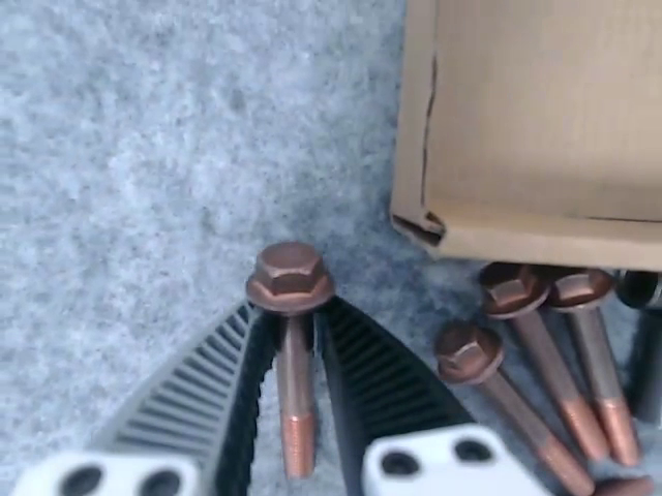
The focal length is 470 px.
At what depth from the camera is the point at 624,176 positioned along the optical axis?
13.1 cm

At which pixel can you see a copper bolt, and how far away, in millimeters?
(295, 383), 119 millimeters

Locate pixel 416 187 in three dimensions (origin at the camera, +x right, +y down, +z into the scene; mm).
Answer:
(18, -13, 95)

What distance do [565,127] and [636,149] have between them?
0.022 meters

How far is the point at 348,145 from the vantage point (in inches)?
4.90

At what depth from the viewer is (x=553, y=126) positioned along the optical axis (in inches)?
5.02

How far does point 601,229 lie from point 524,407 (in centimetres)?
5.7

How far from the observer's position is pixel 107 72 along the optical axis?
0.384 feet

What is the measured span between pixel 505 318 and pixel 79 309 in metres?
0.114

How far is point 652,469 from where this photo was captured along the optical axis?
148mm

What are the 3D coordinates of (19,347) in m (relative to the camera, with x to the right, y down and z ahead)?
(-0.084, 0.027, 0.126)

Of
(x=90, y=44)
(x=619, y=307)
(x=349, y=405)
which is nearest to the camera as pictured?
(x=349, y=405)

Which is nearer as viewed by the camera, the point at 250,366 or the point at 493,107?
the point at 250,366

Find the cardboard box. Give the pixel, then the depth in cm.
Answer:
[538,233], 8.9 cm

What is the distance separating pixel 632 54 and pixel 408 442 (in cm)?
12.0

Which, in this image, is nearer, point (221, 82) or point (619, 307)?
point (221, 82)

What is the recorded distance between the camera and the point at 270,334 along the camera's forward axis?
0.115 metres

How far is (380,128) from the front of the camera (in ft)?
0.408

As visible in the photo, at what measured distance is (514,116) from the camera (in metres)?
0.126
